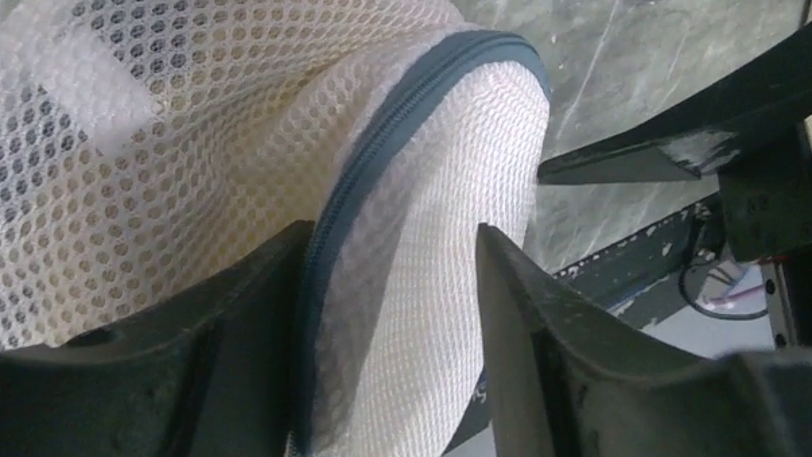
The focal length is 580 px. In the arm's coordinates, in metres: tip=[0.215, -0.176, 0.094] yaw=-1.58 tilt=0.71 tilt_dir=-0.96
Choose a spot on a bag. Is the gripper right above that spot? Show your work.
Bag: pixel (233, 81)
Spot straight below the gripper: (396, 231)
Gap right in the picture: about -0.024 m
Gap up in the picture: about 0.034 m
Picture right, in the arm's axes = (cos(yaw), sin(yaw)) = (cos(-1.58), sin(-1.58)) = (-0.009, -1.000)
Picture up, in the arm's axes = (-sin(yaw), cos(yaw)) = (1.000, -0.009)
Move = gap right * picture right + gap up * picture up = -0.024 * (-0.009, -1.000) + 0.034 * (1.000, -0.009) = (0.034, 0.024) m
Target = tip + move = (0.215, -0.176) + (0.034, 0.024) = (0.249, -0.152) m
Distance to move = sqrt(0.034^2 + 0.024^2) = 0.042 m
Lined up (within 0.02 m)? 0.042 >= 0.02, so no
